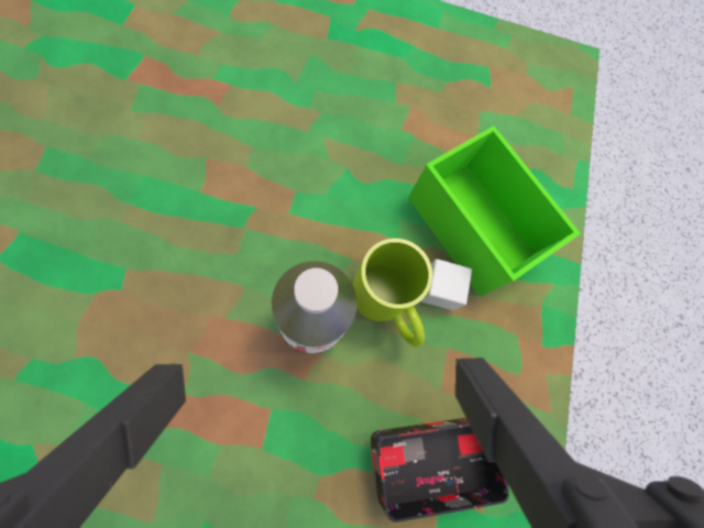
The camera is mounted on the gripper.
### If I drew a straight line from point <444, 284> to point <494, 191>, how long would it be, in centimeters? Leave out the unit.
14.6

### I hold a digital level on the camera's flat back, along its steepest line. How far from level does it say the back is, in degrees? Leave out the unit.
17

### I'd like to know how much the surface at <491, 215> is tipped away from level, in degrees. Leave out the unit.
0

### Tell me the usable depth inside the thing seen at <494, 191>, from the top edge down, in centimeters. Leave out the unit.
7.4

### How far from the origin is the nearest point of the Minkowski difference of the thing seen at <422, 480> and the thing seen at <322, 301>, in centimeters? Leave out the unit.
9.5

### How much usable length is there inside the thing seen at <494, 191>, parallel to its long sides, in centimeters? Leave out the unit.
13.5

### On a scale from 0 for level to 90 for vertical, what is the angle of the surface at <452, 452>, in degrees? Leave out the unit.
0

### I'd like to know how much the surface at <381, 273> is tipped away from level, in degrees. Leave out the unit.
0

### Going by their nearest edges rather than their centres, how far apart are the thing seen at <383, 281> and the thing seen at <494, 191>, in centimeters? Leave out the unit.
6.2

